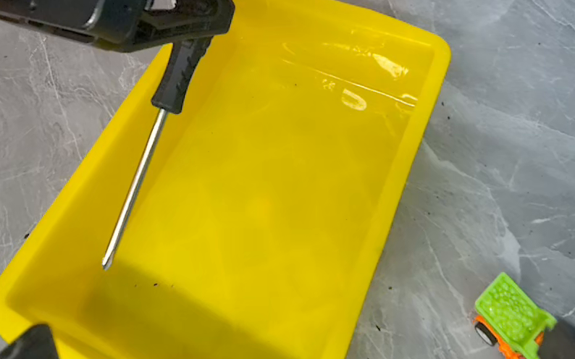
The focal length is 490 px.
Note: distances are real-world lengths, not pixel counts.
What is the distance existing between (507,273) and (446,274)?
3.6cm

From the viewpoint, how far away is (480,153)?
1.112 ft

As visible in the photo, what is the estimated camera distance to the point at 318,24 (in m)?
0.327

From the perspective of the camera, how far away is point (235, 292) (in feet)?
1.083

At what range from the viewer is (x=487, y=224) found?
0.322 meters

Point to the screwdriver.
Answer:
[140,176]

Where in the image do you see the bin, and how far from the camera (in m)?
(341, 11), 0.313 m

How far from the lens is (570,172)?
32.4 cm

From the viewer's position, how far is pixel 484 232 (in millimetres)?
320

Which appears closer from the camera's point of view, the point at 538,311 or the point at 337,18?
the point at 538,311

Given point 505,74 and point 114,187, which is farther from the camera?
point 505,74

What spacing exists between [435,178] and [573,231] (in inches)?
3.46

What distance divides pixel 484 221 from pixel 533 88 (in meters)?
0.105

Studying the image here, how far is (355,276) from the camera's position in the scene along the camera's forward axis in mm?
250

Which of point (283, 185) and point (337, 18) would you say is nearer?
point (337, 18)

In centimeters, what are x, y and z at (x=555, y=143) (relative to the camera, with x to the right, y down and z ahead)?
(18.5, -2.4, 33.2)

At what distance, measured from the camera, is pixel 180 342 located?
326mm

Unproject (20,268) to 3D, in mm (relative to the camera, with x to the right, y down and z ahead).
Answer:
(-141, 41, 277)

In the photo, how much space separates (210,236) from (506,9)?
286 millimetres
